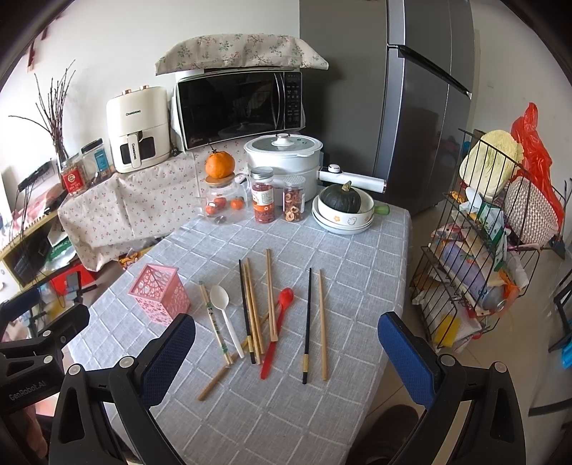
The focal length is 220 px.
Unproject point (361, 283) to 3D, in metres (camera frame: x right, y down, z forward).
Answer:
(0.157, 0.067, 0.448)

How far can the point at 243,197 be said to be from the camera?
64.1cm

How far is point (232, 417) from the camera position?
257mm

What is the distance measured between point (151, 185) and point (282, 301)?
0.625 meters

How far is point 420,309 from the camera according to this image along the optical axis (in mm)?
641

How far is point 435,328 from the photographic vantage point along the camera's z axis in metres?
0.518

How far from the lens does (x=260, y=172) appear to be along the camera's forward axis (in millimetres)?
518

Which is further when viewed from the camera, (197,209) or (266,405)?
(197,209)

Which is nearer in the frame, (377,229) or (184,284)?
(184,284)

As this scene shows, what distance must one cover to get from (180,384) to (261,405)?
142 mm

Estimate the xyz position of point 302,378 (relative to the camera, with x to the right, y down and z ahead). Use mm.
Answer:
(24, 200, 306)

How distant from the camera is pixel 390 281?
448 millimetres

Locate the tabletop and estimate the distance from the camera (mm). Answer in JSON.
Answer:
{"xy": [358, 272], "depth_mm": 472}

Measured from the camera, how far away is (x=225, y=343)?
1.153 ft

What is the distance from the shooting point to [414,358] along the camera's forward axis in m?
0.069

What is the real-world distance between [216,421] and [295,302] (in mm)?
265

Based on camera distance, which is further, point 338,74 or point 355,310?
point 338,74

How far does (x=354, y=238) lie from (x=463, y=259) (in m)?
0.297
